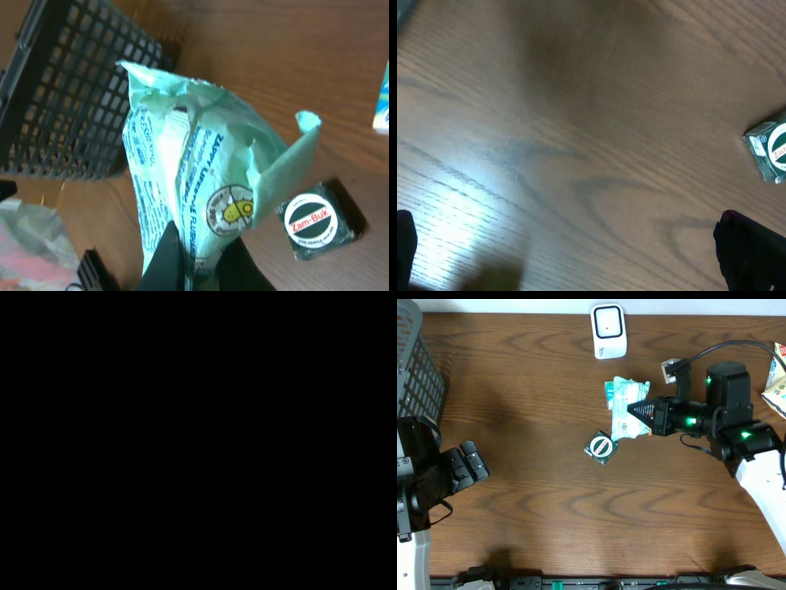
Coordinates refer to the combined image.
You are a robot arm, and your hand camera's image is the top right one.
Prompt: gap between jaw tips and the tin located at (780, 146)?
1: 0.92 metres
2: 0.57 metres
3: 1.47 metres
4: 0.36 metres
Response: 4

